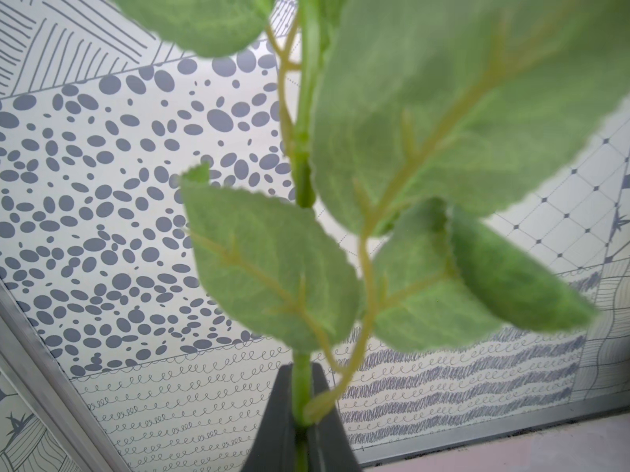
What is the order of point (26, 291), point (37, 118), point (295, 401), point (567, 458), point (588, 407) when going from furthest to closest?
1. point (588, 407)
2. point (567, 458)
3. point (26, 291)
4. point (37, 118)
5. point (295, 401)

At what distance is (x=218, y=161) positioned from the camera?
29.0 cm

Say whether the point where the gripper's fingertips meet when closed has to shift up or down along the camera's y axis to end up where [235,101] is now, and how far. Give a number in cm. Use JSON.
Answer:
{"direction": "up", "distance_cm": 18.1}

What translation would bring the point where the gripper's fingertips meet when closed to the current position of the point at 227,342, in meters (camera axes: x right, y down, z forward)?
(-0.121, 0.096, 0.283)

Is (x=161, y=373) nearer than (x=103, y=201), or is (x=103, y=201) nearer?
(x=103, y=201)

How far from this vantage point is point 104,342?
353 millimetres

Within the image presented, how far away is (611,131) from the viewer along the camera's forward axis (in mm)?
339

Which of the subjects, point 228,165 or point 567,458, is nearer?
point 228,165

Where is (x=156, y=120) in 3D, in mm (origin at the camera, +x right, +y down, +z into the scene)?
(-167, -114, 266)

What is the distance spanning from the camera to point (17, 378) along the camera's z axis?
1.046 feet

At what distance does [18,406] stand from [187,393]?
20.5 cm

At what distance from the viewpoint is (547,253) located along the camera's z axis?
391 mm

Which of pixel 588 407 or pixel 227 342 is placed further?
pixel 588 407

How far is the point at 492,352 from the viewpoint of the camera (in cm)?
44.9

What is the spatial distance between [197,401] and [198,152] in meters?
0.359

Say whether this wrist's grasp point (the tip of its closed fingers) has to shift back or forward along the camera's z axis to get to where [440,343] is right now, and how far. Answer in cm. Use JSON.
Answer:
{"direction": "back", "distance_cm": 3.8}

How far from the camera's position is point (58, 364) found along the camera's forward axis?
354 millimetres

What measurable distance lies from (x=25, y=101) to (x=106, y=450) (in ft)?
1.573

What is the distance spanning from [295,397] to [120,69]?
1.051ft

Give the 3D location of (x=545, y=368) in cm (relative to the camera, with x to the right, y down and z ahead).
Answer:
(38.6, 20.8, 47.7)

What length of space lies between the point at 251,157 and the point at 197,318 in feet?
0.719

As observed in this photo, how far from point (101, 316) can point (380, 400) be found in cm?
44.0

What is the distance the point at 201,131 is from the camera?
0.276 meters

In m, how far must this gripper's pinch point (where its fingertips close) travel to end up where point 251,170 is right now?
0.243

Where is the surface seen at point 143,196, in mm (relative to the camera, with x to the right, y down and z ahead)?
(-197, -43, 292)

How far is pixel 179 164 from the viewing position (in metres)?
0.285

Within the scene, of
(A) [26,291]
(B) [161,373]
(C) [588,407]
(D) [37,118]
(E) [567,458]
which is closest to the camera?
(D) [37,118]
